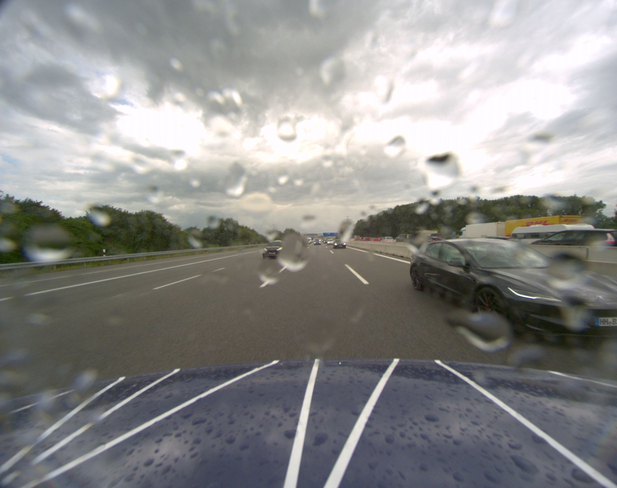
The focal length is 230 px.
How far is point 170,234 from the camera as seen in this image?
4305cm

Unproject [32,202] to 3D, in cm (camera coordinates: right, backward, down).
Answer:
(-3003, -2682, -448)

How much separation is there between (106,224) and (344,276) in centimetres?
4023

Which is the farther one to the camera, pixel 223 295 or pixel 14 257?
pixel 14 257

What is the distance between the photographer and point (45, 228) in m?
24.9

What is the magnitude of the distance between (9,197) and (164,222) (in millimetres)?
16415

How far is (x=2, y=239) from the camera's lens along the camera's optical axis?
71.4ft

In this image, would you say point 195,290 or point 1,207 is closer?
point 195,290

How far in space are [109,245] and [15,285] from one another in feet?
84.1

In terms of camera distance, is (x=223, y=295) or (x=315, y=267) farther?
(x=315, y=267)

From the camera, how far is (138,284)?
33.1 ft

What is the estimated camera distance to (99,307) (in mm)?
6668

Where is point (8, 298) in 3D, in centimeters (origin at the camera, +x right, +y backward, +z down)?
(-1016, -840, 183)

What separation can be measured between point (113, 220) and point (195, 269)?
30.6 meters

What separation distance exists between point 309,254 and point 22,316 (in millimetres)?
21059

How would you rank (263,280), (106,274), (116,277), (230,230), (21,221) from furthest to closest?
(230,230), (21,221), (106,274), (116,277), (263,280)

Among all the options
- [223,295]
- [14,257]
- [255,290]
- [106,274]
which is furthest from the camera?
[14,257]

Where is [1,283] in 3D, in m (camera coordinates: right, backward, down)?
(-15.05, -12.20, 1.94)

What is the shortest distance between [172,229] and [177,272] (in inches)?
1308

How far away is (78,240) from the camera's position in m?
28.2

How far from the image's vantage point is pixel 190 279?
1120cm

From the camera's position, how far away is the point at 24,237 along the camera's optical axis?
22.9 metres

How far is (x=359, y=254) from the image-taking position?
75.5 feet
